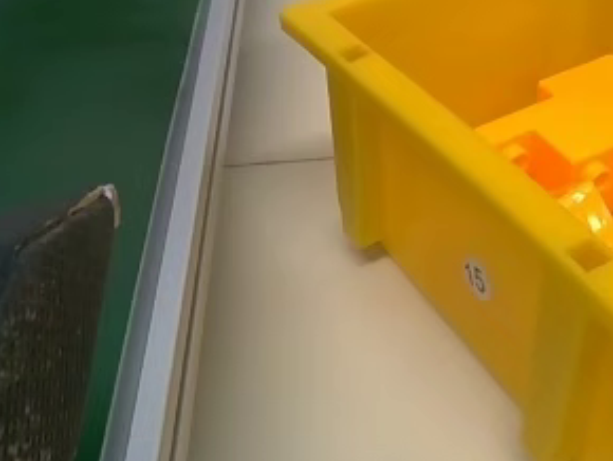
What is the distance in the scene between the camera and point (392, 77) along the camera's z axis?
0.717 feet

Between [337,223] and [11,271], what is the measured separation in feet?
0.77

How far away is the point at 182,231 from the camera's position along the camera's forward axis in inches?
7.56

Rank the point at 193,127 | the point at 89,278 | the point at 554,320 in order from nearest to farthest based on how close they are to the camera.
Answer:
the point at 89,278, the point at 554,320, the point at 193,127

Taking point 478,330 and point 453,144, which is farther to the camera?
point 478,330

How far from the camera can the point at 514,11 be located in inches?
11.32

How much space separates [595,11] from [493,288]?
0.13m

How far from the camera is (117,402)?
0.16 metres

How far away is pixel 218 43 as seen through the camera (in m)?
0.26

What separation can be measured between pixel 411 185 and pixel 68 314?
0.534ft

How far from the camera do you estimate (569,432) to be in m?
0.21

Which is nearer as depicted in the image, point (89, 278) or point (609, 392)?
point (89, 278)

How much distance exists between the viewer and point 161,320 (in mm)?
172

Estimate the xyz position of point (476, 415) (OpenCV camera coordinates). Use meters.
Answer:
(0.049, 0.053, 0.245)

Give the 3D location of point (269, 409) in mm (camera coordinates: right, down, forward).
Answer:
(-11, 53, 257)

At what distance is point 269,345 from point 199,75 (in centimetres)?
8.9

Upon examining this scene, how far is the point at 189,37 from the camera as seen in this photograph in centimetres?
26.5

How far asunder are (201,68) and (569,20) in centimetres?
13.9

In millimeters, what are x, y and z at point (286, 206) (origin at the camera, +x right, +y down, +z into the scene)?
(-7, -9, 314)

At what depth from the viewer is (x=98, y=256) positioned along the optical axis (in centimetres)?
9.4

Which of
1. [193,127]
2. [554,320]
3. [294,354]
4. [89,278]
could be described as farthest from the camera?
[294,354]

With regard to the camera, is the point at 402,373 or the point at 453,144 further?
the point at 402,373

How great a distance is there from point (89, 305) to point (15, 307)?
0.066 ft
